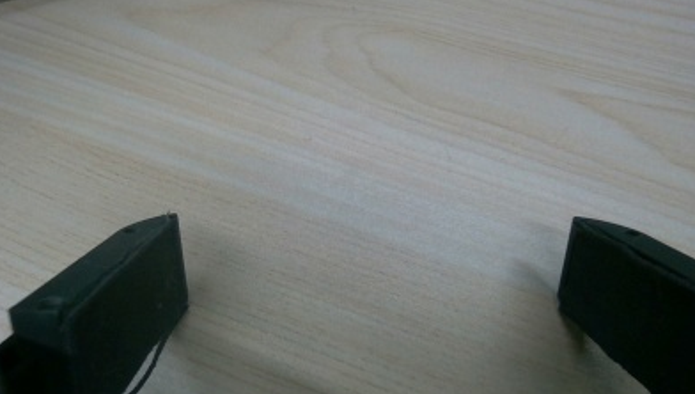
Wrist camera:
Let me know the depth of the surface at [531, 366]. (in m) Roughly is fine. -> ~0.09 m.
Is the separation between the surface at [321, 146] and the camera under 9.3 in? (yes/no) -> Yes.
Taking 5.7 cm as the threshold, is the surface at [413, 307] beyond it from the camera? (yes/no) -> Yes.
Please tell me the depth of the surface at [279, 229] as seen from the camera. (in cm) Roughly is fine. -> ~10 cm.
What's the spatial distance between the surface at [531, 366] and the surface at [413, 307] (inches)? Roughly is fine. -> ~1 in.
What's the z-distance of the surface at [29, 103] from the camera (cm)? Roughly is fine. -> ~12 cm.
